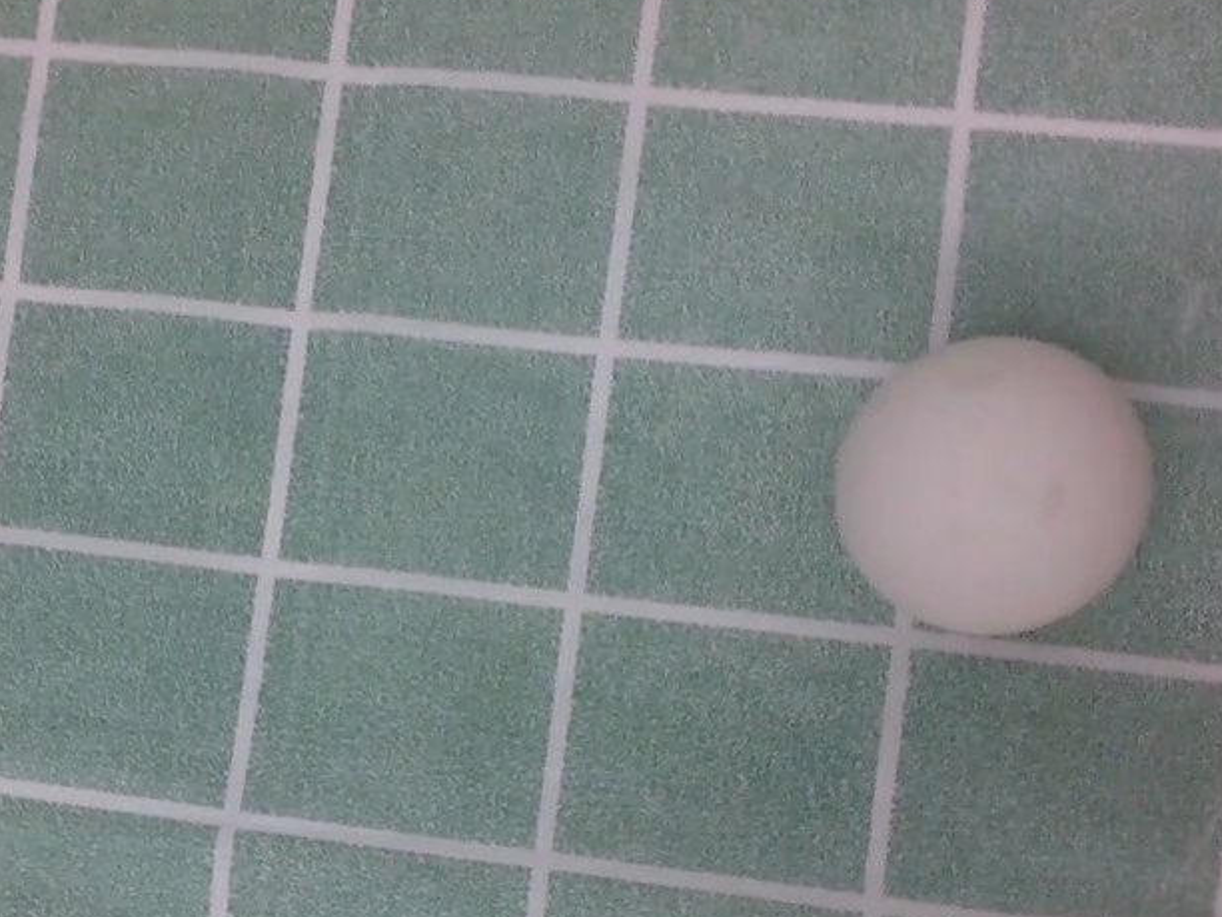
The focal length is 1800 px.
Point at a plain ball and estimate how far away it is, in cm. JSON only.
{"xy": [995, 452], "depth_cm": 23.4}
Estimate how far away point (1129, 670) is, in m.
0.26
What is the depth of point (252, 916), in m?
0.27
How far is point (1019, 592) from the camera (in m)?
0.24
